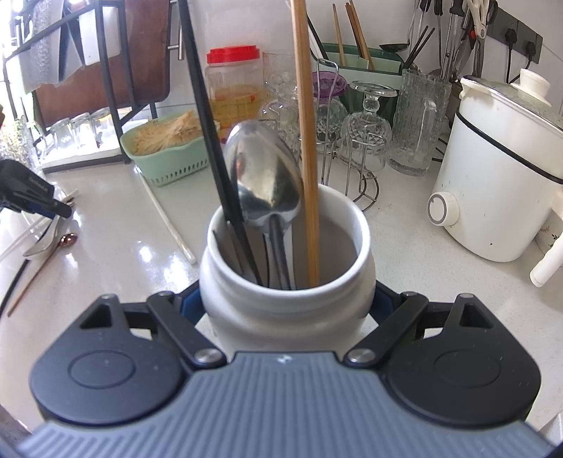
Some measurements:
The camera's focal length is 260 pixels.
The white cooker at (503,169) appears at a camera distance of 7.0 in.
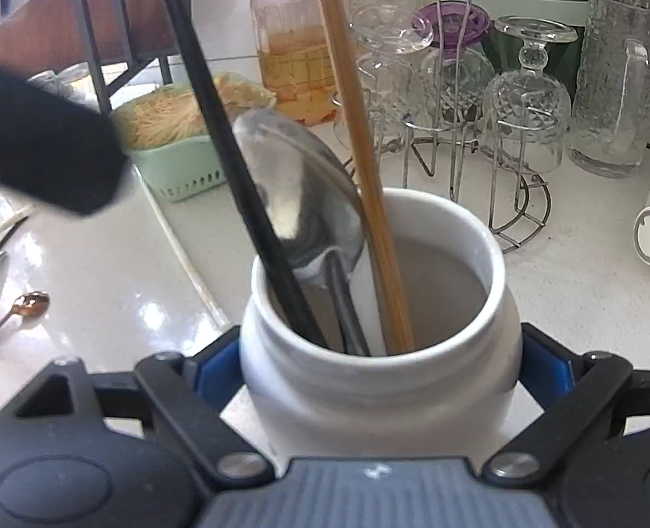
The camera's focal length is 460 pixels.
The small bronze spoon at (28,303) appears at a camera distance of 11.6 in.
